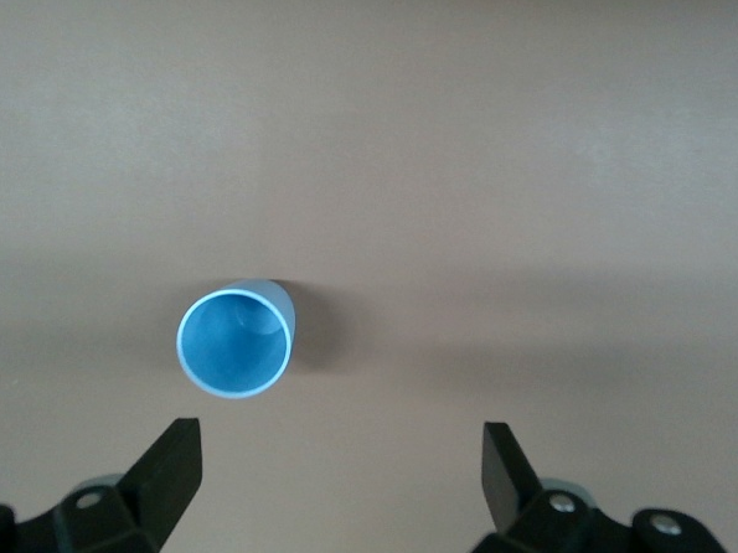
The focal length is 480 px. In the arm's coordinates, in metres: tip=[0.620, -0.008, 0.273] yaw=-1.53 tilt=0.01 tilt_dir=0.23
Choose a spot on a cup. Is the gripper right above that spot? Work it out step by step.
Cup: pixel (235, 335)
Spot straight below the gripper: (363, 290)
Offset right in the image ≈ -0.112 m
Offset up in the image ≈ -0.034 m
Image right, in the arm's axes = (cos(yaw), sin(yaw)) = (cos(-1.53), sin(-1.53)) = (0.041, -0.999)
Image up, in the arm's axes = (-sin(yaw), cos(yaw)) = (0.999, 0.041)
Move = offset right × image right + offset up × image up = -0.112 × (0.041, -0.999) + (-0.034) × (0.999, 0.041) = (-0.039, 0.110) m
Goal = tip + move = (0.620, -0.008) + (-0.039, 0.110) = (0.581, 0.102) m
Distance to move = √((-0.039)² + 0.110²) = 0.117 m
Lined up (within 0.02 m)? 0.117 ≥ 0.02, so no
